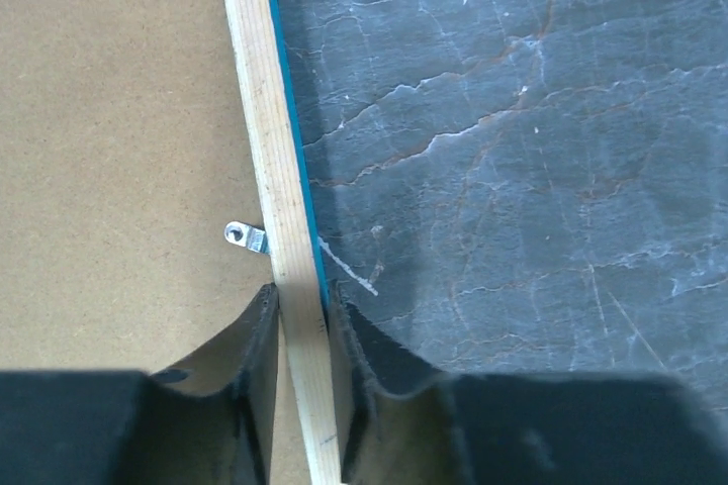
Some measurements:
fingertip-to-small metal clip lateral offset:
Left: 2 cm.
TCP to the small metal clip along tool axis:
2 cm.
